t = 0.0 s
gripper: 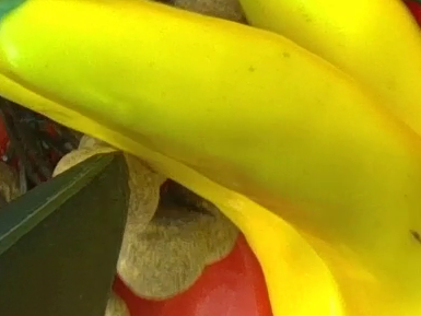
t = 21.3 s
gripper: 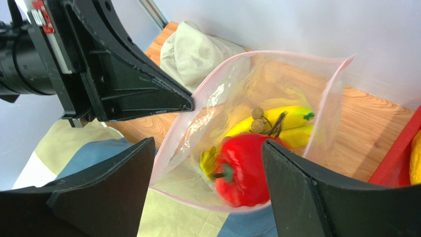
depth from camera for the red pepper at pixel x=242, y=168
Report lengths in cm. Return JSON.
{"result_cm": 23.2}

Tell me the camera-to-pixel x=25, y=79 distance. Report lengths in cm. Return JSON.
{"result_cm": 17.5}

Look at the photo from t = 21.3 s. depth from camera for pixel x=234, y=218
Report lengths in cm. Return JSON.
{"result_cm": 32.3}

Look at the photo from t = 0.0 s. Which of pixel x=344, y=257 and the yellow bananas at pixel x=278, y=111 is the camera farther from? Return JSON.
{"result": "pixel x=344, y=257"}

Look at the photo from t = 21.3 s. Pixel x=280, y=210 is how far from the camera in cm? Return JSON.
{"result_cm": 10.9}

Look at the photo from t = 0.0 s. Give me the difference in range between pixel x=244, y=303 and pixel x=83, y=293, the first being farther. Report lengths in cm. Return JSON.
{"result_cm": 10.1}

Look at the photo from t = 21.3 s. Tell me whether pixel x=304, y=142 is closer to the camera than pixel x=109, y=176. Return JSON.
{"result": false}

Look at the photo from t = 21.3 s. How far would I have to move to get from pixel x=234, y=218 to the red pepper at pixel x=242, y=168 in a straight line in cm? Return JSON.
{"result_cm": 13.5}

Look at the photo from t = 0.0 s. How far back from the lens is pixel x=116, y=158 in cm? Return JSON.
{"result_cm": 15.1}

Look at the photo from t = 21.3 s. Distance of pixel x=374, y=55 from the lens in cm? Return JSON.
{"result_cm": 34.1}

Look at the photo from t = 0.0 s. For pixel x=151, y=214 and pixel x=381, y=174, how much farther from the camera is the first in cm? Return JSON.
{"result_cm": 3.7}

